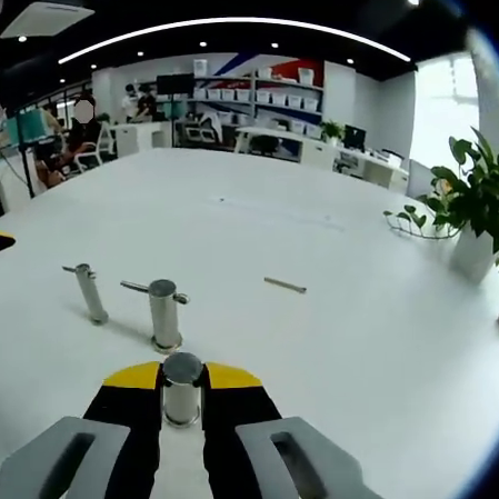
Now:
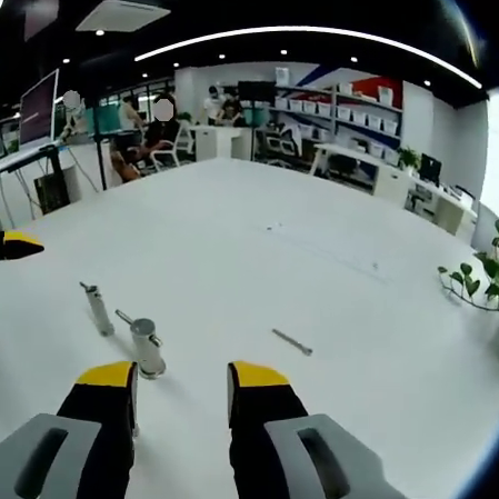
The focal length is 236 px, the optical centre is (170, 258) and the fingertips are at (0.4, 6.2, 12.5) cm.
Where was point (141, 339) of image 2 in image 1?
[162, 301]
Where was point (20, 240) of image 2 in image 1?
out of view
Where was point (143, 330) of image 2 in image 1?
[164, 291]
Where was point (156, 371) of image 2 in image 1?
[173, 344]
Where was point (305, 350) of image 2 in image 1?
[299, 290]
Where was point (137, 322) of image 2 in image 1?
[154, 285]
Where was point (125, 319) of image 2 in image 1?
[135, 288]
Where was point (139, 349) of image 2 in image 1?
[156, 320]
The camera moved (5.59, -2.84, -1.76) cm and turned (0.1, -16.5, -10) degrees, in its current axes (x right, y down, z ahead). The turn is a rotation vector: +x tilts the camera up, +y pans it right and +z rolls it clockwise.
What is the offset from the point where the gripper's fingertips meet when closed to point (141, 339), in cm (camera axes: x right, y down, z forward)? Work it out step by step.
In image 1: (162, 301)
Lens distortion: small
Without the rotation = (162, 301) rotated by (-0.1, 16.5, 10) degrees = (223, 307)
Disparity in x = 223 - 141 = 82 px
Pixels from centre = 223 - 170 = 53 px
Depth = (focal length · move right - pixels from centre · move ahead) / disparity = (236 · 5.59 - 53 · (-1.76)) / 82 = (1319.24 - (-93.28)) / 82 = 1412.52 / 82 = 17.2 cm
Right of the camera ≈ -2.2 cm
Down from the camera ≈ 6.2 cm
From the fingertips = (right, down, depth) - fingertips = (-2.2, 6.2, 17.2) - (0.4, 6.2, 12.5) = (-2.6, 0.0, 4.7) cm
Between the fingers? no
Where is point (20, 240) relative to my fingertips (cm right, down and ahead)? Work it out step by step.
In image 1: out of view, so can't triangulate
Depth ≈ 20.9 cm
Right of the camera ≈ -15.6 cm
Down from the camera ≈ -1.9 cm
From the fingertips = (right, down, depth) - fingertips = (-15.6, -1.9, 20.9) - (0.4, 6.2, 12.5) = (-16.0, -8.1, 8.4) cm
Between the fingers? no
